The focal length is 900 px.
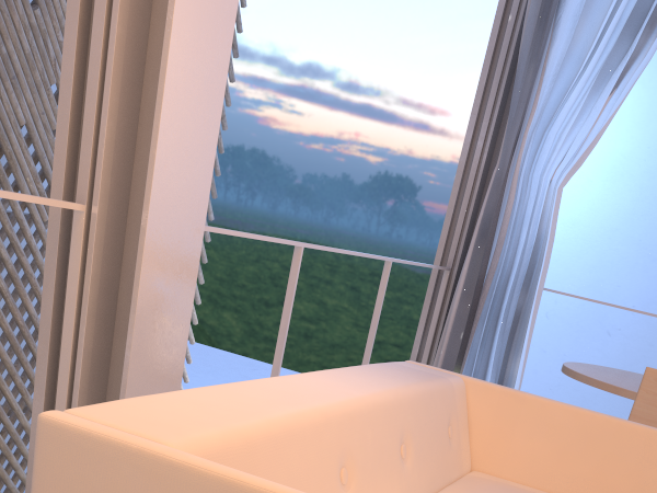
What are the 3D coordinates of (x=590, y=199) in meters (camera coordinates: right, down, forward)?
(2.37, -0.37, 9.02)

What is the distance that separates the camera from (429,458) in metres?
1.33

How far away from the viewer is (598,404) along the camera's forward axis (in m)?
8.80

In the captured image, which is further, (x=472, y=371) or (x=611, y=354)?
(x=611, y=354)

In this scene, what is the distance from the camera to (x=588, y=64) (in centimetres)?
296

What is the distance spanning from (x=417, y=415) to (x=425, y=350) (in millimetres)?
1765

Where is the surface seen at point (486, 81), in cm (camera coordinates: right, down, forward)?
(46, -44, 306)

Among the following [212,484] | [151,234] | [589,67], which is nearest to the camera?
[212,484]

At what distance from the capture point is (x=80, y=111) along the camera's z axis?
1.36 meters

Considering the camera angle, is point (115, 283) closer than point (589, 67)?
Yes

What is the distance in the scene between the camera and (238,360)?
41.5 feet

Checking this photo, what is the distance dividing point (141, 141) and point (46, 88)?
2.58 meters

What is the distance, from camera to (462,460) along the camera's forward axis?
1.50 metres

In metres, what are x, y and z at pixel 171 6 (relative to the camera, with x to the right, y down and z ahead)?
(-0.19, -0.27, 1.29)

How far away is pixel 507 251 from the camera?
3.00 metres

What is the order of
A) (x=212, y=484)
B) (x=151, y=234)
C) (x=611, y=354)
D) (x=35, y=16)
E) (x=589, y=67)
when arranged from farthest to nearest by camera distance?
(x=611, y=354) → (x=35, y=16) → (x=589, y=67) → (x=151, y=234) → (x=212, y=484)

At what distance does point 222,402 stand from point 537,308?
86.0 inches

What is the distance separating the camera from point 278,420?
899mm

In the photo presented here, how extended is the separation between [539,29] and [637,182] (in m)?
6.39

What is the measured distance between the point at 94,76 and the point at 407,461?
637 millimetres

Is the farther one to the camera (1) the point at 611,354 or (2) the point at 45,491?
(1) the point at 611,354

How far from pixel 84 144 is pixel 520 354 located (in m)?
1.91

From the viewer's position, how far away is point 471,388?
1566 mm
